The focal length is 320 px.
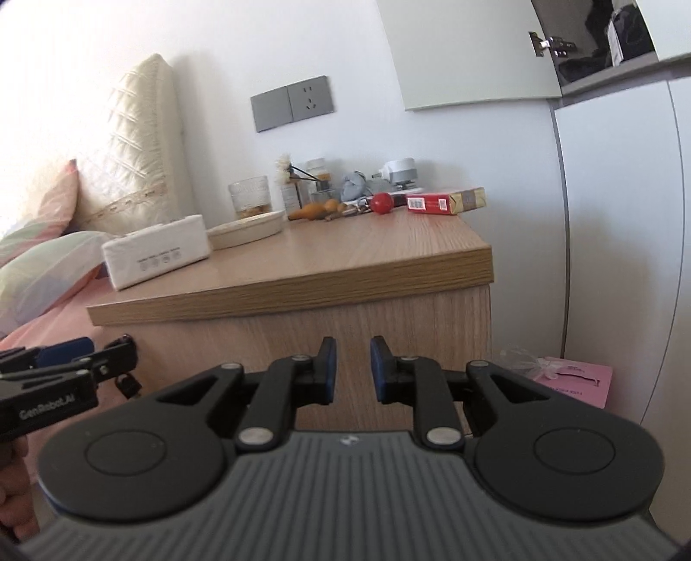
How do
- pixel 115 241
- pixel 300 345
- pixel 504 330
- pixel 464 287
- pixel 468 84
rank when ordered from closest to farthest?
pixel 464 287, pixel 300 345, pixel 115 241, pixel 468 84, pixel 504 330

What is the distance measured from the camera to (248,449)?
0.174 feet

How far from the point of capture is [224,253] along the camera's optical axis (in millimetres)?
380

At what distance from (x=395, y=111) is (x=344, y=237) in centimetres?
40.9

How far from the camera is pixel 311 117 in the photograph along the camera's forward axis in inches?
23.92

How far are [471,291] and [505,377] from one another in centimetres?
12.7

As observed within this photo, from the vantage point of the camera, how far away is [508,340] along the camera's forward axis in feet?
2.29

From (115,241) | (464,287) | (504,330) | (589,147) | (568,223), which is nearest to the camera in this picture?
(464,287)

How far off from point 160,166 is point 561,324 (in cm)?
99.4

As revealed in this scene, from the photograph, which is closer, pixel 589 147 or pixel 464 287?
pixel 464 287

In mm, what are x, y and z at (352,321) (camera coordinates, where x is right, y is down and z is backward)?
(1, 38, -221)

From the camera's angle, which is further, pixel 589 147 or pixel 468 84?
pixel 468 84

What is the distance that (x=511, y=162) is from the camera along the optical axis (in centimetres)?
58.2

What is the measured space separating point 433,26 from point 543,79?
25.1cm

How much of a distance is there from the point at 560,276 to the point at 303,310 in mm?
663

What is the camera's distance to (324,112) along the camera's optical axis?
602 mm

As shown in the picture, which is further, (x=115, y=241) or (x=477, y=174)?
(x=477, y=174)

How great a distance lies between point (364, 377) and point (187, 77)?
770 millimetres

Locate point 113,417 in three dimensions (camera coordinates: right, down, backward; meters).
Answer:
(-0.055, 0.035, -0.053)

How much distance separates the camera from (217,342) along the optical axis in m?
0.25

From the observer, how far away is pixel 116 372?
240 millimetres

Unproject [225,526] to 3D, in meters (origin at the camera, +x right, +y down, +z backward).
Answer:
(-0.018, 0.038, -0.033)

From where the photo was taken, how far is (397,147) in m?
0.61
